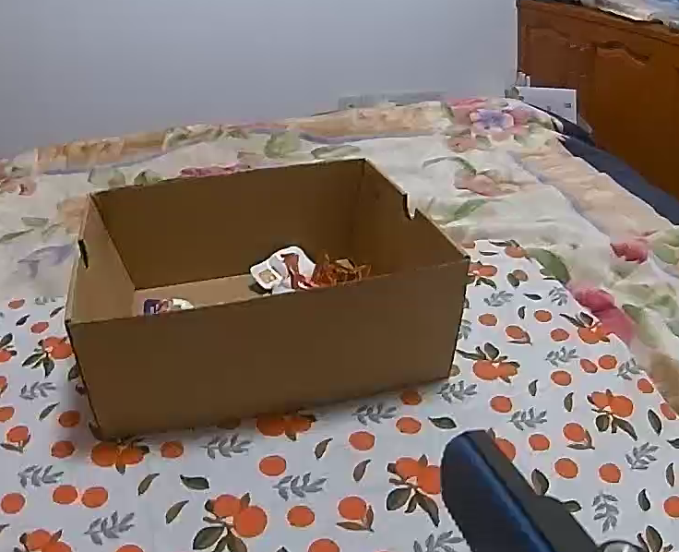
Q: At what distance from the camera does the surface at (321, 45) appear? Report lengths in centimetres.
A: Around 188.3 centimetres
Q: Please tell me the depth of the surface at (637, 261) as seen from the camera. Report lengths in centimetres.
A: Around 72.1 centimetres
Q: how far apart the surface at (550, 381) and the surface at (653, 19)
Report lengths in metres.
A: Around 1.449 metres
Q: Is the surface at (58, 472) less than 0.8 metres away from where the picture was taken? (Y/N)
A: Y
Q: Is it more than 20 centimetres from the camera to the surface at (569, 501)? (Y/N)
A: Y
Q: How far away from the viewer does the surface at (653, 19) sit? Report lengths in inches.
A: Around 54.8 inches
